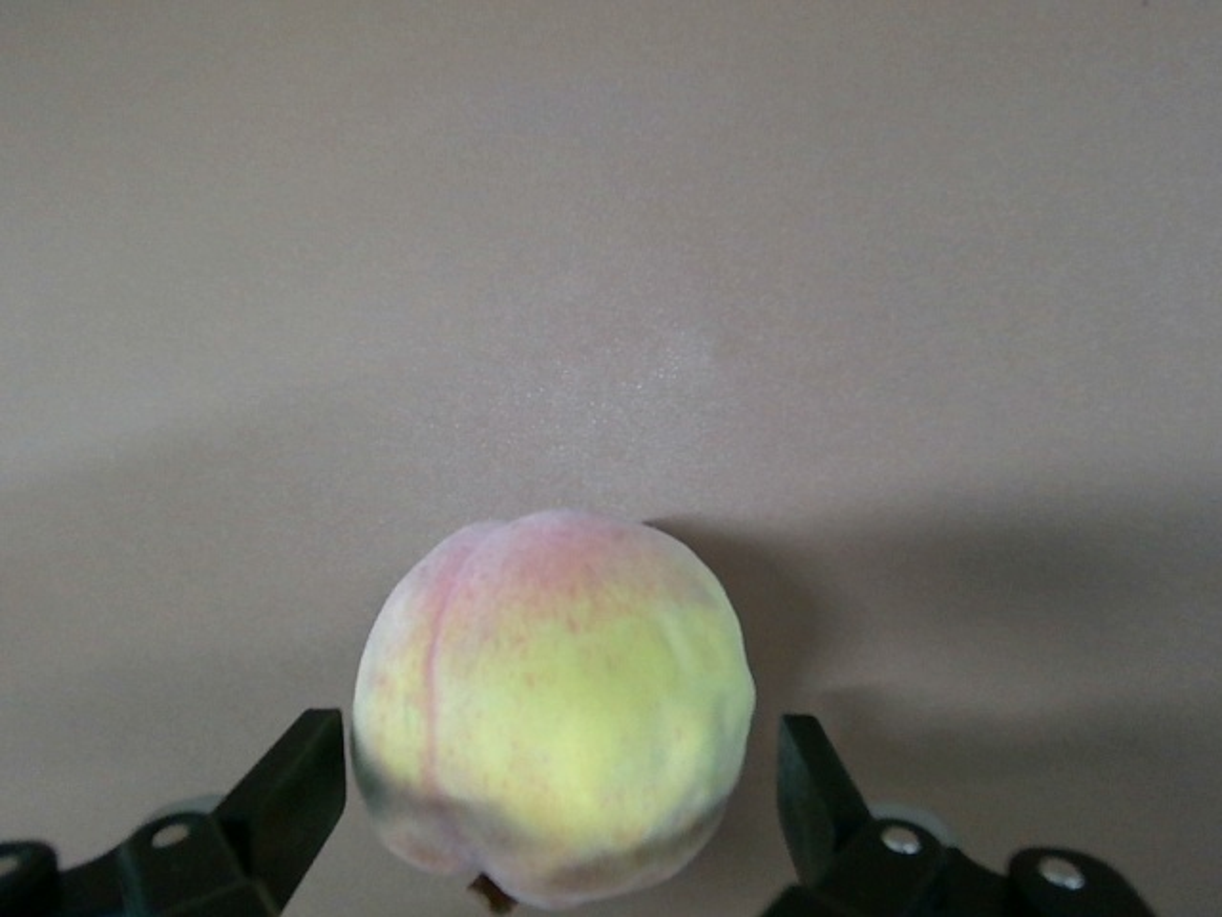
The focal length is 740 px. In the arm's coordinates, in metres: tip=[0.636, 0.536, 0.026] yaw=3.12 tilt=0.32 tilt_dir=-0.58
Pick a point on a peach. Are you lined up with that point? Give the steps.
Peach: pixel (554, 705)
Where the gripper would land: (567, 730)
Offset right in the image ≈ 0.013 m
Offset up in the image ≈ 0.017 m
Image right, in the arm's axes = (cos(yaw), sin(yaw)) = (cos(3.12), sin(3.12)) = (-1.000, 0.022)
Image up, in the arm's axes = (-sin(yaw), cos(yaw)) = (-0.022, -1.000)
Move = offset right × image right + offset up × image up = 0.013 × (-1.000, 0.022) + 0.017 × (-0.022, -1.000) = (-0.013, -0.017) m
New position = tip + move = (0.636, 0.536) + (-0.013, -0.017) = (0.623, 0.519) m
Length of the move = √((-0.013)² + (-0.017)²) = 0.021 m
Lined up (within 0.02 m)? 0.021 ≥ 0.02, so no
